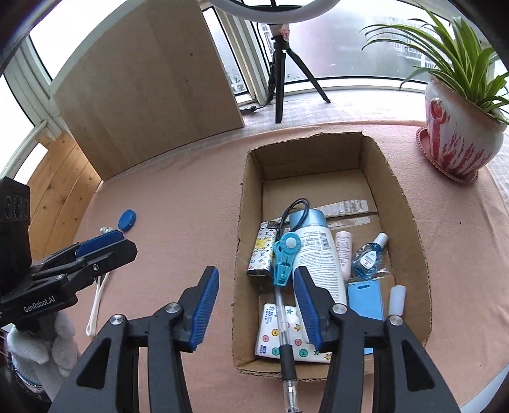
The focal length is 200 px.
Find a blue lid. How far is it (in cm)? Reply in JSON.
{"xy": [128, 218], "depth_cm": 35.3}
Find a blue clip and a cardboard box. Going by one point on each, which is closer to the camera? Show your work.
Blue clip: pixel (287, 247), depth ~ 18.3 cm
Cardboard box: pixel (324, 168), depth ~ 26.7 cm
Compare the depths: 18.3 < 26.7
Closer to the camera: blue clip
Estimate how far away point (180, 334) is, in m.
0.06
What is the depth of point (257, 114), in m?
0.43
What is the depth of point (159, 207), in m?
0.35
